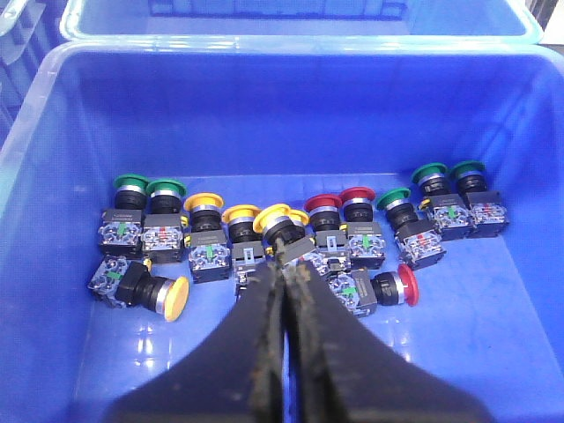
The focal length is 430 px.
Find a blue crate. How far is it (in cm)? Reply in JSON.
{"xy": [373, 21], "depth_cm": 67.8}
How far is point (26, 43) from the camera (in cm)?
39.7
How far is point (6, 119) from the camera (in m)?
0.364
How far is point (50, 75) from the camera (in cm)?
31.9
